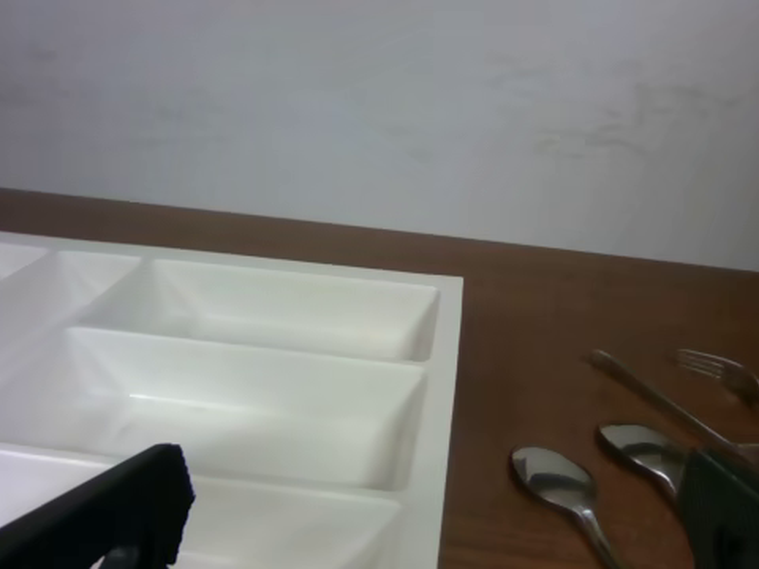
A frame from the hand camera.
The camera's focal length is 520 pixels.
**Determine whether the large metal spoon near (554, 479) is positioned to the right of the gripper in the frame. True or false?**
true

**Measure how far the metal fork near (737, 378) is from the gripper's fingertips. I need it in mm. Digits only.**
411

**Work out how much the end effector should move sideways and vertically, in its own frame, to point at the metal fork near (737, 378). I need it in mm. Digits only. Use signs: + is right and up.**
(251, -173)

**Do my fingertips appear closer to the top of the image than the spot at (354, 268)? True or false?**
false

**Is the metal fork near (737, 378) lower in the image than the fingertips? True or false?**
false

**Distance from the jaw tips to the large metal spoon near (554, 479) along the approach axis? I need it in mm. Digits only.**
164

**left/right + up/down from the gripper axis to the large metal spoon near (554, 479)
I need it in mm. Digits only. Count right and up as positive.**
(76, -169)

